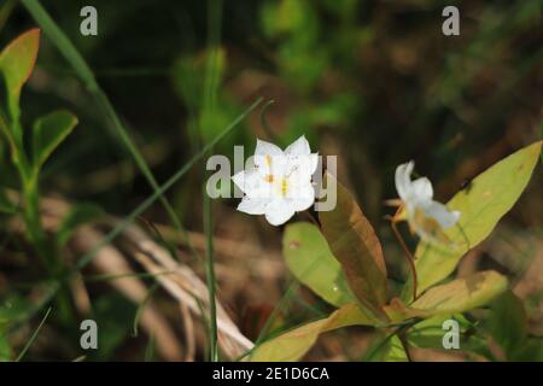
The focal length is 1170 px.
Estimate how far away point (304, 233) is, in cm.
23.3
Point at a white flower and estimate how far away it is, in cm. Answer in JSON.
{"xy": [278, 181], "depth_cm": 21.6}
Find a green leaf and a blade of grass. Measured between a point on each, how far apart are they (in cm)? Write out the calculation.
Green leaf: pixel (356, 249), depth ≈ 21.1 cm
Blade of grass: pixel (138, 211), depth ≈ 23.2 cm
Difference in the image plane ≈ 4.2 cm
Depth difference = 23.2 - 21.1 = 2.1 cm
Total distance = √(difference in the image plane² + depth difference²) = √(4.2² + 2.1²) = 4.7 cm
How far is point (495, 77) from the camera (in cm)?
31.2
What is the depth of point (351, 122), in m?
0.295
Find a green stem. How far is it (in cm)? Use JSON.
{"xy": [210, 276], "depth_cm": 21.7}
